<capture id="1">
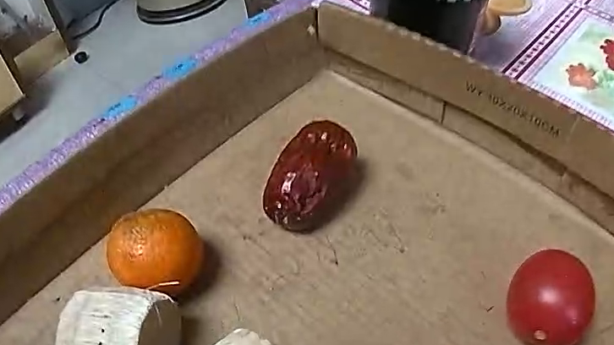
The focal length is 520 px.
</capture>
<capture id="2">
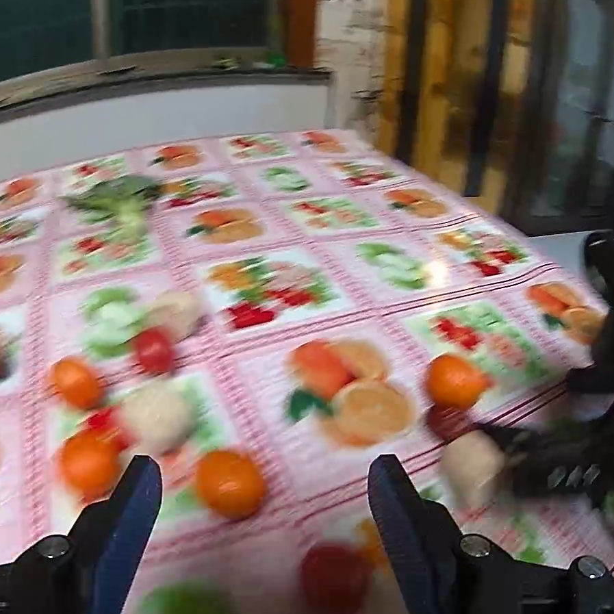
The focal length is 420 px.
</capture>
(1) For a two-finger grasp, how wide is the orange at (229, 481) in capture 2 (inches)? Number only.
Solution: 1.4
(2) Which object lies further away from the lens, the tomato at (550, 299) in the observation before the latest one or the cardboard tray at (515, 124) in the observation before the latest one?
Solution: cardboard tray
